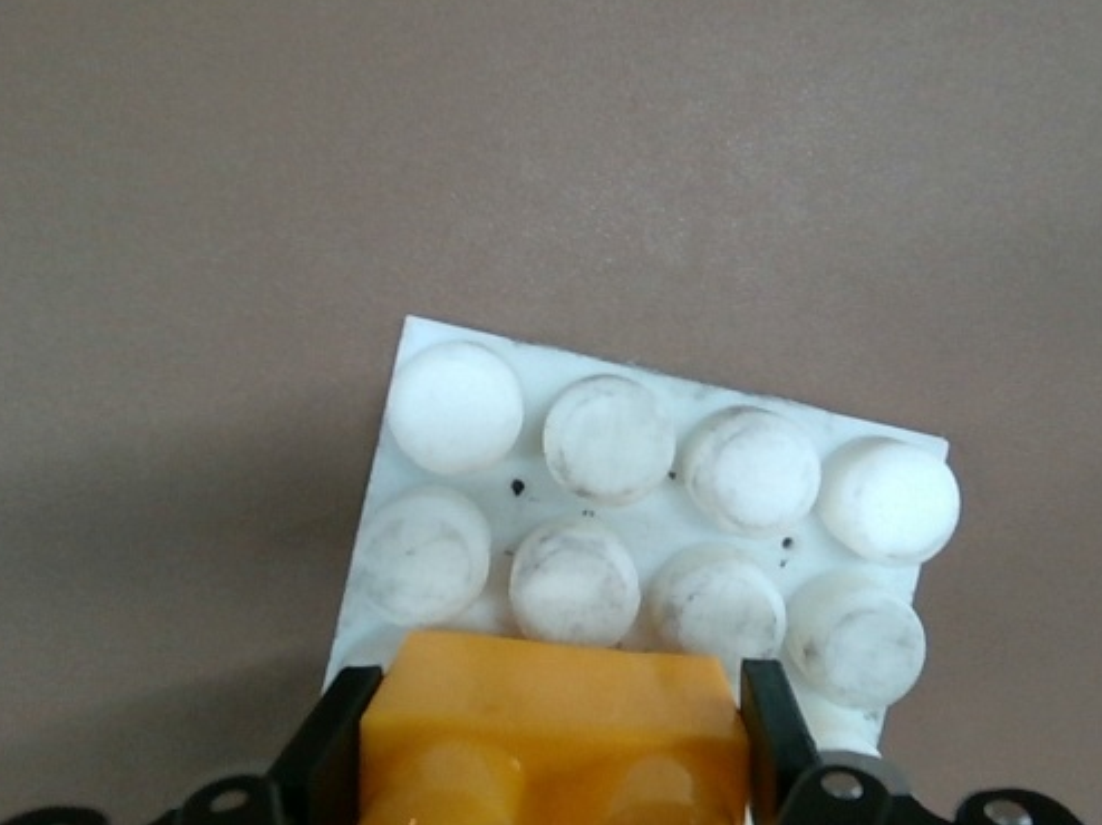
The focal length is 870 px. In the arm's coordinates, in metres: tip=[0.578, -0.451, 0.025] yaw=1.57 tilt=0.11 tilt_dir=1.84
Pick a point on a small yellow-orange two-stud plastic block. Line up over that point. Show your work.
Small yellow-orange two-stud plastic block: pixel (549, 765)
Spot straight below the gripper: (563, 699)
Gap right in the picture ≈ -0.003 m
Gap up in the picture ≈ 0.001 m
Picture right, in the arm's axes = (cos(yaw), sin(yaw)) = (cos(1.57), sin(1.57)) = (0.001, 1.000)
Picture up, in the arm's axes = (-sin(yaw), cos(yaw)) = (-1.000, 0.001)
Move = gap right × picture right + gap up × picture up = -0.003 × (0.001, 1.000) + 0.001 × (-1.000, 0.001) = (-0.001, -0.003) m
New position = tip + move = (0.578, -0.451) + (-0.001, -0.003) = (0.577, -0.454) m
Length of the move = √((-0.001)² + (-0.003)²) = 0.003 m
Lined up before moving (within 0.02 m)? 0.003 < 0.02, so yes
